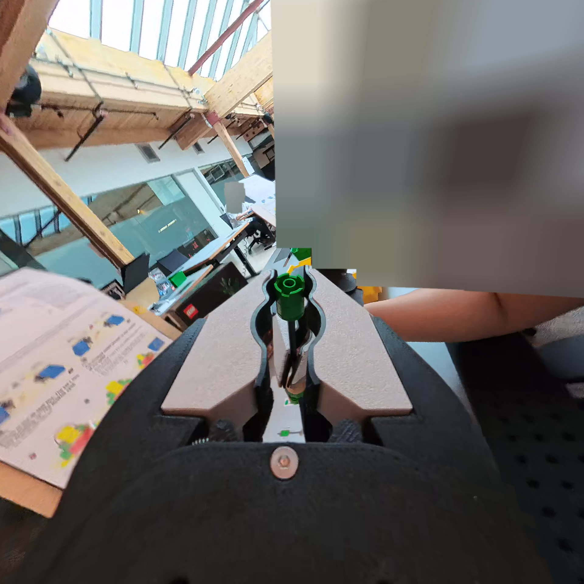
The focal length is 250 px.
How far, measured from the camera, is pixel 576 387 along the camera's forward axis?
0.390 meters

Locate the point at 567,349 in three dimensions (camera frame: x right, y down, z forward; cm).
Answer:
(46.8, 9.7, 41.7)

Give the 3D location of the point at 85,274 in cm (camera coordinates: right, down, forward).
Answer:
(-318.6, -27.4, 377.7)

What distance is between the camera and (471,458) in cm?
5.4

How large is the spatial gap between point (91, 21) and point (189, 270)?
4.196 meters

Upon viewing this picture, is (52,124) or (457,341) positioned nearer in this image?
(457,341)

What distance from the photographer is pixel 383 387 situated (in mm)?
69

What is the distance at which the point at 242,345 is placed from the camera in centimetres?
8.3

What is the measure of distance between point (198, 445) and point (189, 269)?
285.8 centimetres

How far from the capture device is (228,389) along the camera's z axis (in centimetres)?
6.9

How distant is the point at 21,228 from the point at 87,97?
2.001m

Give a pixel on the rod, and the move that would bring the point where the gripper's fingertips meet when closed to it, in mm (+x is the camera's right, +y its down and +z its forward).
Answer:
(293, 341), offset (2, 50, 23)

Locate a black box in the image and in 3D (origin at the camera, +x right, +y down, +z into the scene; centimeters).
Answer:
[208,297], at (-19.3, 1.2, 56.9)

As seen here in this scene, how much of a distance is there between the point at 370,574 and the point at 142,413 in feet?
0.191

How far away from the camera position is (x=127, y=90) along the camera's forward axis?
3.907 metres

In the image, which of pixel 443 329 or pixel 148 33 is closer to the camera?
pixel 443 329

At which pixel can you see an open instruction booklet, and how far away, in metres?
[63,363], 0.425 metres

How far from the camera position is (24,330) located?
42.2 cm

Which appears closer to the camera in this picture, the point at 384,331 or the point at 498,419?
the point at 384,331

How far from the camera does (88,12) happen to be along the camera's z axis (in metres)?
3.472
